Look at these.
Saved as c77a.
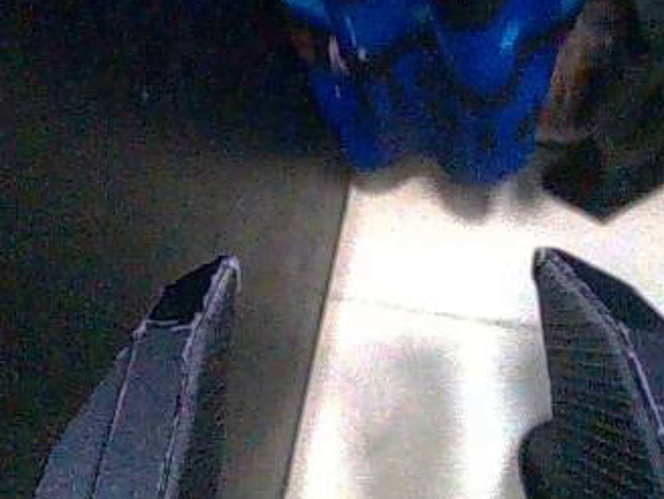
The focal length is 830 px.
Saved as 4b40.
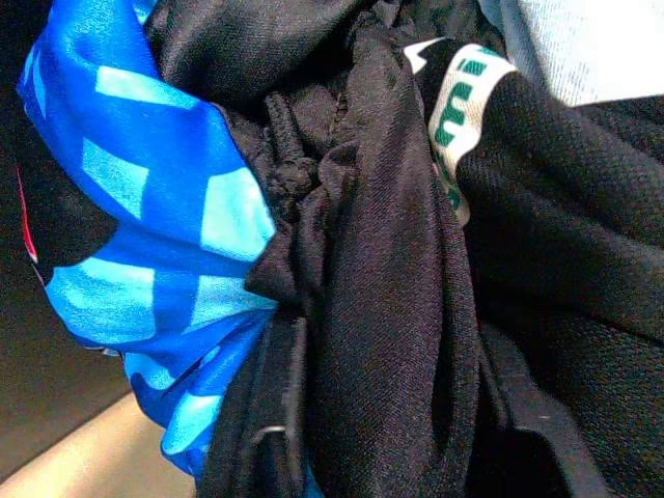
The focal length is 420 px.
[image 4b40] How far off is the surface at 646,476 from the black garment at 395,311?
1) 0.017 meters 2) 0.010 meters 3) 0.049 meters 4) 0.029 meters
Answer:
3)
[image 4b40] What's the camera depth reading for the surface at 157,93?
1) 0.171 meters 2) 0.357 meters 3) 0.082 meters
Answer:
3)
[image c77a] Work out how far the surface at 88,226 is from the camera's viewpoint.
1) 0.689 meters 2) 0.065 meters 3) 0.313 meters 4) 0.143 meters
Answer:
3)
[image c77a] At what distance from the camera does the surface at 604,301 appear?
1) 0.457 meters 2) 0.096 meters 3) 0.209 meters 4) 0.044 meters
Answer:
2)
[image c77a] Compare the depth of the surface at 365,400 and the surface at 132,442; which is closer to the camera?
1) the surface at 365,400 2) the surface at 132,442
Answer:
2)
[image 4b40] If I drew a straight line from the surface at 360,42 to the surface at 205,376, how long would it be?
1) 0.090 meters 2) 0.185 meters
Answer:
1)
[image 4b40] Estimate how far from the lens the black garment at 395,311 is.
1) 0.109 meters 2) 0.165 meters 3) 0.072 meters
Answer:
3)
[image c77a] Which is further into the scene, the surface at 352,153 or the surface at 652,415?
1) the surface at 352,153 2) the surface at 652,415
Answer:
1)
